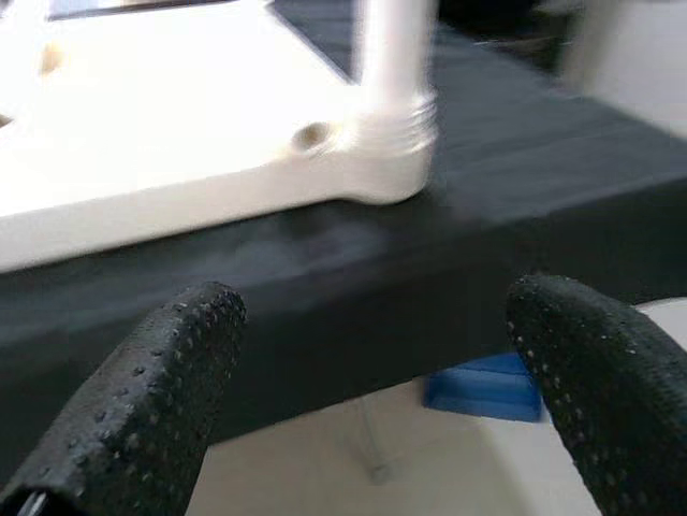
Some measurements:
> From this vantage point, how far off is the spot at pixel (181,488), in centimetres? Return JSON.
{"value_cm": 6.8}
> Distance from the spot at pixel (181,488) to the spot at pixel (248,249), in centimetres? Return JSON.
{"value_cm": 18.5}
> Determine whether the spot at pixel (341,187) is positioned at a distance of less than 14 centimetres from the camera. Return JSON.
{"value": false}
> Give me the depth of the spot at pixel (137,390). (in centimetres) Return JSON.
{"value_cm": 6.1}
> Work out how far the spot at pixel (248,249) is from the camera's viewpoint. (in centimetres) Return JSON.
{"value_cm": 24.6}
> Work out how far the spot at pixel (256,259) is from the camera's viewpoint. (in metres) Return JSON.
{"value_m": 0.240}
